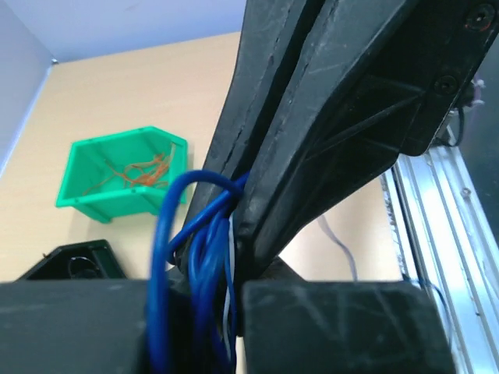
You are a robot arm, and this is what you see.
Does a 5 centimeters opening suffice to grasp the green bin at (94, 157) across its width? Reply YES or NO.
NO
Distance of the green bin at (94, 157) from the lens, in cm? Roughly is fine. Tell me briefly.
The camera is separated from the green bin at (94, 157) by 51 centimeters.
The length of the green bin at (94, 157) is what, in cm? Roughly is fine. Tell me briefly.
The length of the green bin at (94, 157) is about 18 centimeters.
